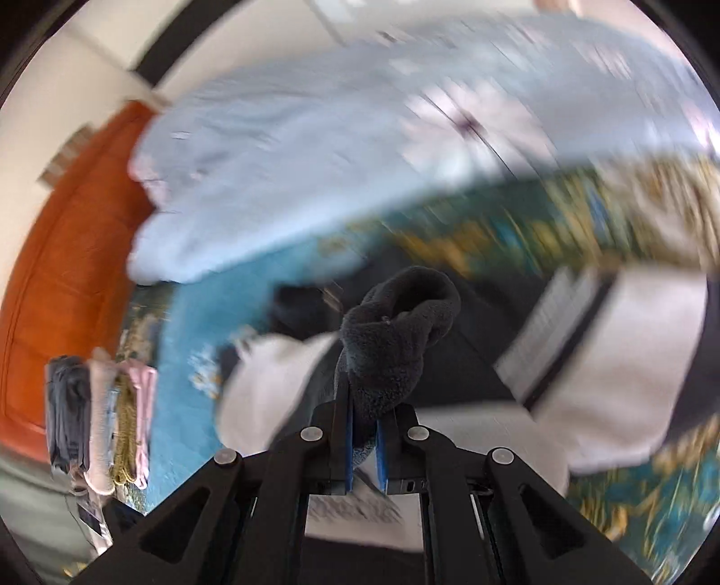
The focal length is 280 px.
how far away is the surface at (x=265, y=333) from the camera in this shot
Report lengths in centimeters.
37 cm

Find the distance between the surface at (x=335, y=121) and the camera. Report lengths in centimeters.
42 cm

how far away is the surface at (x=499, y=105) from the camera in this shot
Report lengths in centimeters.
23 cm

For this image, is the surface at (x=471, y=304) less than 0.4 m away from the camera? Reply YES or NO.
YES

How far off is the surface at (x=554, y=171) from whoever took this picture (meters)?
0.22 m

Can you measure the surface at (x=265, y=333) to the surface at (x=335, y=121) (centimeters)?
38 cm

